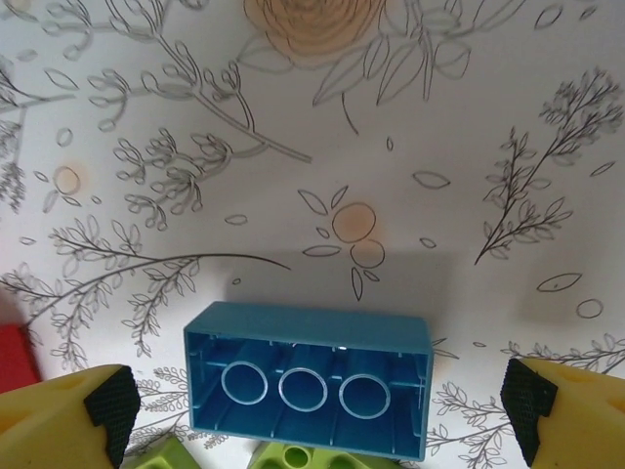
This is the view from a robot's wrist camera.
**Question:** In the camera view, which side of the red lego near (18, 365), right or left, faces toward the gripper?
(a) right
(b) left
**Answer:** (a)

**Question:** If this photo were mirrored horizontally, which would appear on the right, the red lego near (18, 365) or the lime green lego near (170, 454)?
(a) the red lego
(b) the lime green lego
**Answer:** (a)

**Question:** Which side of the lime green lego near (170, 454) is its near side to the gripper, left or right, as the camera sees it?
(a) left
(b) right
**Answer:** (b)

